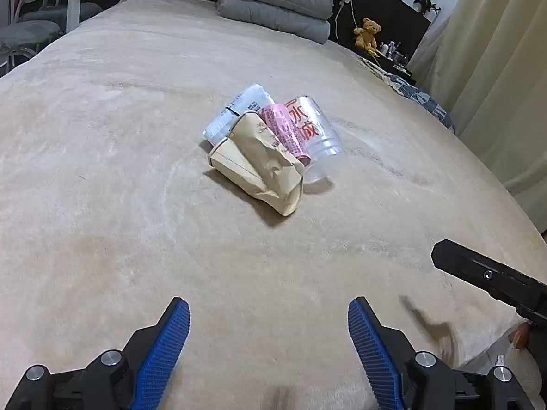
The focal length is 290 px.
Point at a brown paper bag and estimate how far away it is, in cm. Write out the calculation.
Location: (251, 156)
Endpoints: (244, 190), (283, 145)
Apparent size = sqrt((283 - 244)**2 + (190 - 145)**2) = 60 px
True size ~ 5.2 cm
Depth = focal length * true size / apparent size = 290 * 5.2 / 60 = 25.1 cm
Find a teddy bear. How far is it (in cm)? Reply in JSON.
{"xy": [364, 41], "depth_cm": 167.5}
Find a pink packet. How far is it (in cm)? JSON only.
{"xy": [276, 118], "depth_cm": 25.0}
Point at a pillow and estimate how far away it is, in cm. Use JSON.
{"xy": [312, 1], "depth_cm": 111.2}
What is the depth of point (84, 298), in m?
0.148
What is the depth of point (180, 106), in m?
0.309
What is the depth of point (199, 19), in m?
0.840
